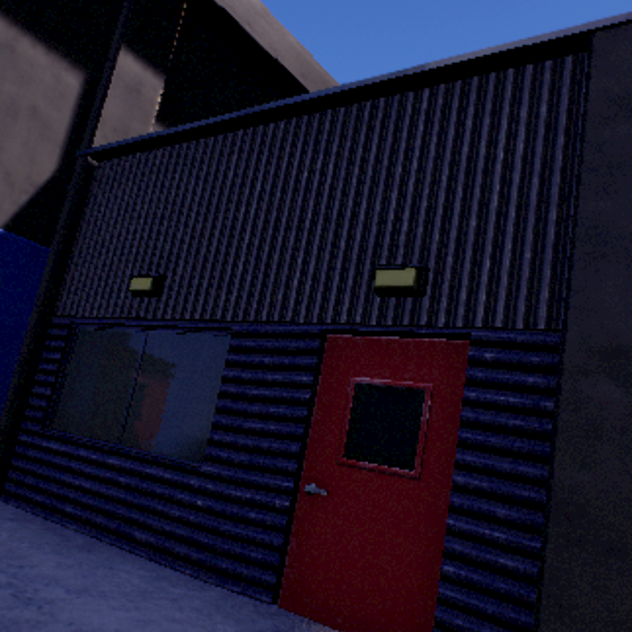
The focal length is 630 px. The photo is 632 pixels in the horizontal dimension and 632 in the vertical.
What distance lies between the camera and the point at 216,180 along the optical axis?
7.63m

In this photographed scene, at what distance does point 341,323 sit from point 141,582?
290cm

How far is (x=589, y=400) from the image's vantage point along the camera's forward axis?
4280 mm

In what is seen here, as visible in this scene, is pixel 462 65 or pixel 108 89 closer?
pixel 462 65

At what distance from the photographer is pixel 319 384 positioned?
5985 millimetres

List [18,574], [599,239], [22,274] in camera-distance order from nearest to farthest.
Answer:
[599,239] < [18,574] < [22,274]

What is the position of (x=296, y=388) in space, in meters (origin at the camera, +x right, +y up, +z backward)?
(-0.19, -0.69, -6.01)

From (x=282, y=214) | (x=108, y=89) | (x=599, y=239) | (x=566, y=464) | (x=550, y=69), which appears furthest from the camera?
(x=108, y=89)

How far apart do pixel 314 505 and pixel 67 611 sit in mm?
2181

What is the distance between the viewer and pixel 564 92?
5279 millimetres

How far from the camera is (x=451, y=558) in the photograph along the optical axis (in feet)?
15.5

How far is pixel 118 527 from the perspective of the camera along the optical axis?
22.5 feet

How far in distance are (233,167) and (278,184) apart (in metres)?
0.86

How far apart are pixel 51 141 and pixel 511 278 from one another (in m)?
7.08

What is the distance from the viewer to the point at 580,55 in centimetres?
529

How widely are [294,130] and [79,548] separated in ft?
16.5

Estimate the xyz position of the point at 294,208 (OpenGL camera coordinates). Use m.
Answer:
(-0.23, 1.16, -6.72)

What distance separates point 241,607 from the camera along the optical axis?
17.5ft

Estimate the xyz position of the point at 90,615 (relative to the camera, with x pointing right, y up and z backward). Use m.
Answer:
(-1.55, -2.06, -4.31)

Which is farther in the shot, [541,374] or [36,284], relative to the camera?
[36,284]

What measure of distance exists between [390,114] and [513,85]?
49.2 inches

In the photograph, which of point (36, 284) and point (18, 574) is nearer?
point (18, 574)

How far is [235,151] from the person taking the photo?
7576 mm
